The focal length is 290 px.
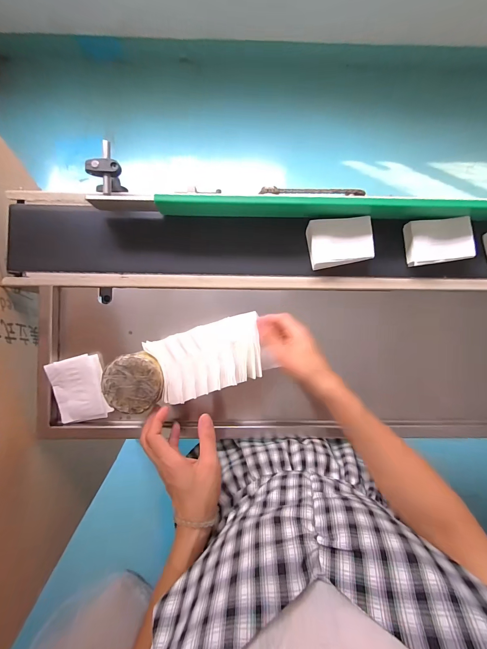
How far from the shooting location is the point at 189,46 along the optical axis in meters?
1.441

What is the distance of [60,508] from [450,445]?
1.902 meters

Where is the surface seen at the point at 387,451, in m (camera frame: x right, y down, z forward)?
(0.180, 0.159, 0.367)

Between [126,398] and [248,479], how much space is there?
8.03 inches

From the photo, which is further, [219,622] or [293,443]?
[293,443]

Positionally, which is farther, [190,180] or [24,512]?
[190,180]

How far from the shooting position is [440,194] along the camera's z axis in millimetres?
1415

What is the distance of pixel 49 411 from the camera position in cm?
47.6

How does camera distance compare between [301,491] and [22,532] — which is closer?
[301,491]

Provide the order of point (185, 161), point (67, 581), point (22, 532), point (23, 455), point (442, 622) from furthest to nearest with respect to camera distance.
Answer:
point (185, 161) → point (67, 581) → point (23, 455) → point (22, 532) → point (442, 622)

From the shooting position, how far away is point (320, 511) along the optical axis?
281 mm

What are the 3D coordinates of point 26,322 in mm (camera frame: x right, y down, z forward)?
(-419, -4, 564)

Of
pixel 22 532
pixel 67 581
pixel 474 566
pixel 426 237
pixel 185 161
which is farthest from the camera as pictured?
pixel 185 161

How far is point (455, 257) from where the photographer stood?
1.613 feet

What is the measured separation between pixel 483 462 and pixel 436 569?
1.816m

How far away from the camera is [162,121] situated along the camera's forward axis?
1.627m

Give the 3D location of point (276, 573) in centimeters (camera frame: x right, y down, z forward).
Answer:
(2.6, 19.6, 23.2)

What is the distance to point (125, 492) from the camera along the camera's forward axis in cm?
142.2

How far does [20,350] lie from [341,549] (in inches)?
21.85

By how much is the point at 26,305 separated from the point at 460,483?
210.1 cm

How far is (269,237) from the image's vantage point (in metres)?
0.579

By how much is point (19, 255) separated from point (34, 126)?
4.854ft

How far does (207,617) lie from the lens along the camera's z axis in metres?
0.215
